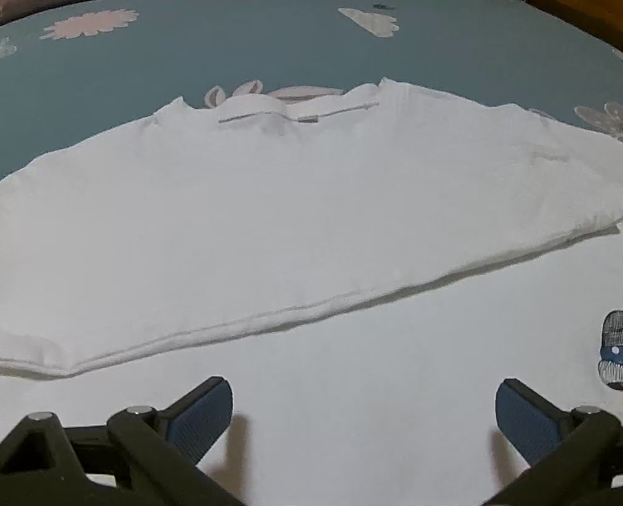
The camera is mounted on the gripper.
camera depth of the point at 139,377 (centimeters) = 18
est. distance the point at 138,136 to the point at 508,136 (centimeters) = 29
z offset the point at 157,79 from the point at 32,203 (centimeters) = 14
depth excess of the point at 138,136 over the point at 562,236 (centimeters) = 6
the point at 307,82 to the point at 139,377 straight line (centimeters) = 30
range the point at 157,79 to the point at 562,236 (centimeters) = 36
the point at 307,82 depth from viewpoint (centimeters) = 39
